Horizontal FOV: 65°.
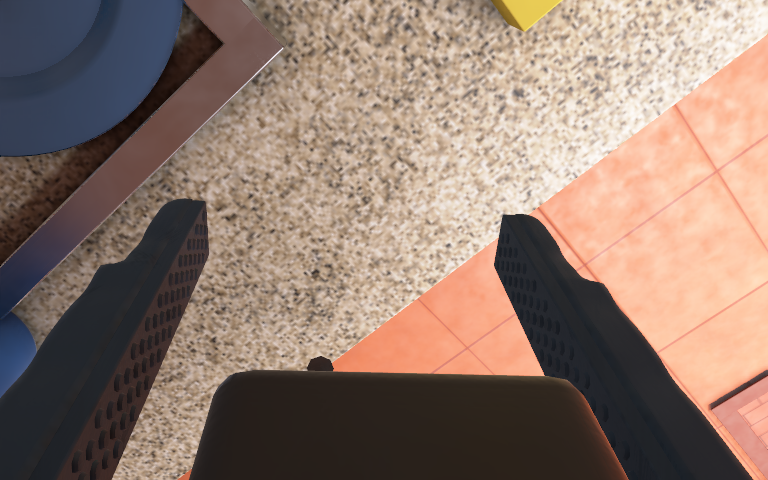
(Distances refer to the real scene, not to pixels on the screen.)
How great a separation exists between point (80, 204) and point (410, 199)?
0.254m

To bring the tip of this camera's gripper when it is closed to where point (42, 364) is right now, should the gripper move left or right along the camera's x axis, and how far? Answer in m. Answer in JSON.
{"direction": "left", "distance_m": 0.047}

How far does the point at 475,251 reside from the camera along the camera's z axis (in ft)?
1.687

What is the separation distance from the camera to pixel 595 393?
0.106 m

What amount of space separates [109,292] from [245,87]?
353mm

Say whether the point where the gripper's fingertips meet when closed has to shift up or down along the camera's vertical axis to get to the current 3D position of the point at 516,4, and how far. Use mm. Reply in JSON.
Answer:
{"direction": "up", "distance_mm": 150}

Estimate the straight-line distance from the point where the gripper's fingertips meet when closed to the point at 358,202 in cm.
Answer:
32.1

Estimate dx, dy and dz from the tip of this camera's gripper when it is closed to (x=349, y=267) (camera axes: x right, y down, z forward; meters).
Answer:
(-0.022, 0.025, 0.346)

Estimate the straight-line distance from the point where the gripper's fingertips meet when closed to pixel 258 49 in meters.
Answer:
0.286

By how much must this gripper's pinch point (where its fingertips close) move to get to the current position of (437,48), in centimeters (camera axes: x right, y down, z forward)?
(4.7, -13.8, 27.0)

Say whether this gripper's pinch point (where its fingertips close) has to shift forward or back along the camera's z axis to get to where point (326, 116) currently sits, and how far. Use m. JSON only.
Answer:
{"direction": "forward", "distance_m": 0.288}

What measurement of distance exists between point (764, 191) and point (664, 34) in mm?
1355

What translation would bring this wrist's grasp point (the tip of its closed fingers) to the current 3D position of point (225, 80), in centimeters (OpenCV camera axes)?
(-10.3, -11.0, 25.0)

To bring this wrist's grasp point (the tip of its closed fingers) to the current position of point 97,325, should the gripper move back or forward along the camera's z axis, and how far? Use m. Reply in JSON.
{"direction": "back", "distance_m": 0.063}

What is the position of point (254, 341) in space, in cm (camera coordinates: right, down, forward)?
(-11.7, 9.2, 54.2)

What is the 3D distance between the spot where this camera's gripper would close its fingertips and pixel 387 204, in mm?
323

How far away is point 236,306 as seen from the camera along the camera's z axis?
525mm

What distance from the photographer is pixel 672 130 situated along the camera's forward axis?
1465 millimetres

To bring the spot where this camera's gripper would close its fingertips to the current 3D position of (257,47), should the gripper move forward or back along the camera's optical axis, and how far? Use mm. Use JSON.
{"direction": "forward", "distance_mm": 242}

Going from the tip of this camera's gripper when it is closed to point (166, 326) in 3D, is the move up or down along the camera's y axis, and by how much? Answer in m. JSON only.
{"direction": "down", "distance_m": 0.020}
